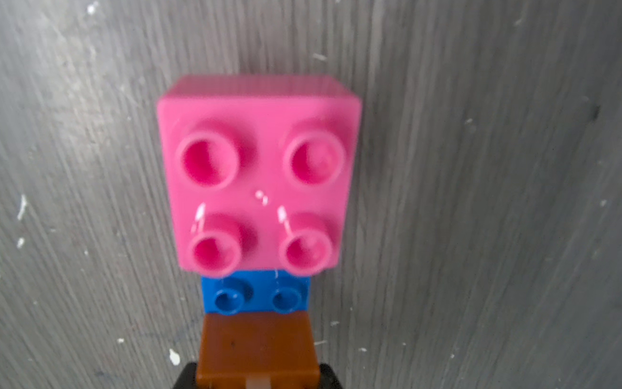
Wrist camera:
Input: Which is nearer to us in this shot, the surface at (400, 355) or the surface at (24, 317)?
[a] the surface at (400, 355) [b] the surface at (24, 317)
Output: [b]
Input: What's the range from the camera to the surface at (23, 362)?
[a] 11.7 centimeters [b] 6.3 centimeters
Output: [a]
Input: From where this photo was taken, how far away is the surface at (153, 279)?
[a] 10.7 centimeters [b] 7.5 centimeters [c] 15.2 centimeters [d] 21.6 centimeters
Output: [a]
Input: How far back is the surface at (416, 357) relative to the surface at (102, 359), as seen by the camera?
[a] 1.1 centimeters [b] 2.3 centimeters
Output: [b]
